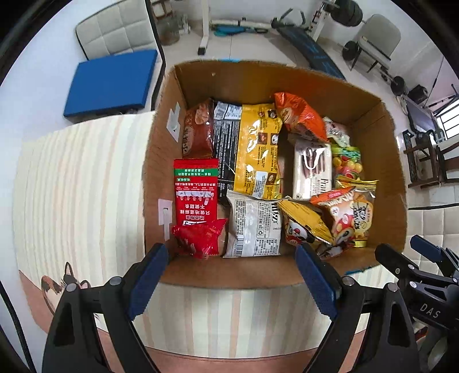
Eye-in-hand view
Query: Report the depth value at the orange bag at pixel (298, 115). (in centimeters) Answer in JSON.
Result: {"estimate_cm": 19.8}
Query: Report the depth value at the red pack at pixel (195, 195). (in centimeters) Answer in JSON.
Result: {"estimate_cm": 21.9}
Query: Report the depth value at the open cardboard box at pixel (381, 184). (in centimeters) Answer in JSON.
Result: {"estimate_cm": 20.8}
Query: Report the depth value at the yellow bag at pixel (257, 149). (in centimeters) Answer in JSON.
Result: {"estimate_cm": 22.1}
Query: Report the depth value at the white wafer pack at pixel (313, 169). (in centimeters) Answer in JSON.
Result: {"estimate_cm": 23.2}
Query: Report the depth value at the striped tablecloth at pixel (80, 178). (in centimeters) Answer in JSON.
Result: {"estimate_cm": 25.1}
